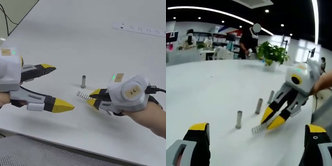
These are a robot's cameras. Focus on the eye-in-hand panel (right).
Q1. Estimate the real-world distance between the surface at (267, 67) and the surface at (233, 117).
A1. About 29.7 inches.

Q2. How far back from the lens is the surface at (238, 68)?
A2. 32.7 inches.

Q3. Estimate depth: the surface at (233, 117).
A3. 9.6 inches, roughly.

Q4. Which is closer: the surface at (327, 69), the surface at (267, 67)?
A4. The surface at (267, 67), it seems.

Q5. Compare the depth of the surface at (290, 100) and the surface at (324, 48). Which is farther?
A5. Probably the surface at (324, 48).

